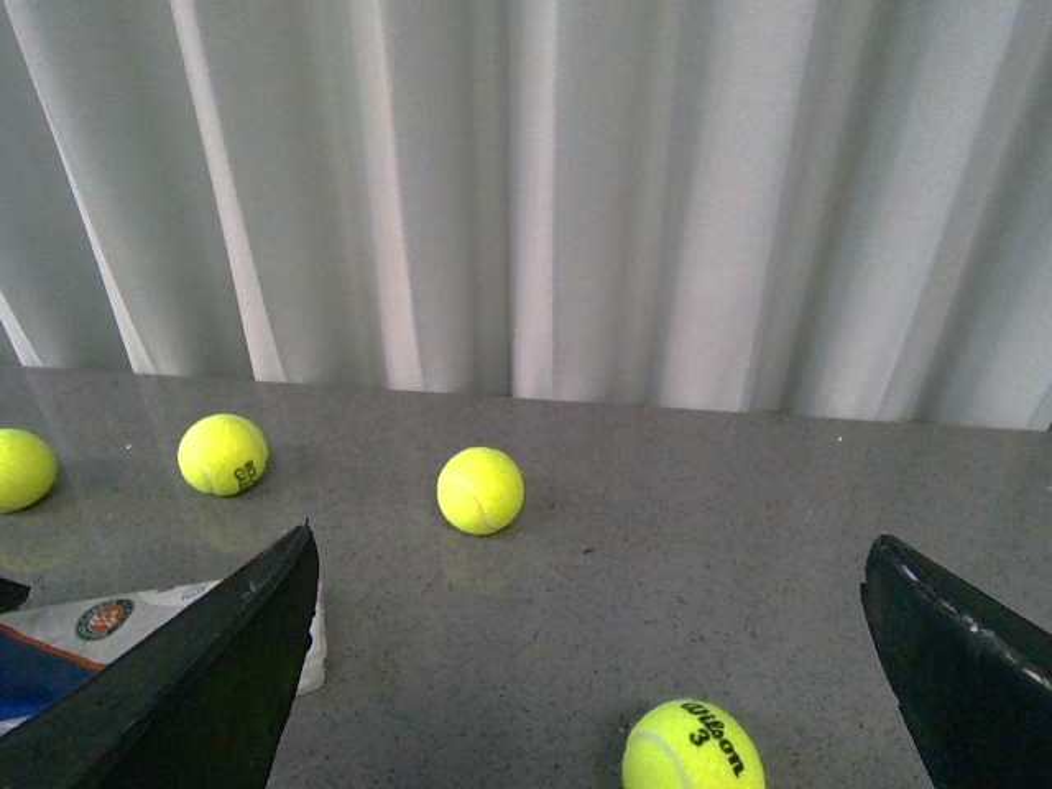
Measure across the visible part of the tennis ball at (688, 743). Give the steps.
True size ~ 6.0 cm
Endpoints: (627, 743), (752, 743)
Size in pixels = 752 - 627 = 125 px
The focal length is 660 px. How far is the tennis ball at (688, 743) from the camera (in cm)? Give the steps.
Depth = focal length * true size / size in pixels = 660 * 6.0 / 125 = 31.7 cm
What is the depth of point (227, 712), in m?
0.075
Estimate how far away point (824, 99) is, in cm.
56.1
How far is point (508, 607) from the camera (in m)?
0.458
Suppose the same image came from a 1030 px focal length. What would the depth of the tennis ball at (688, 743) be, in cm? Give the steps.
Depth = focal length * true size / size in pixels = 1030 * 6.0 / 125 = 49.4 cm
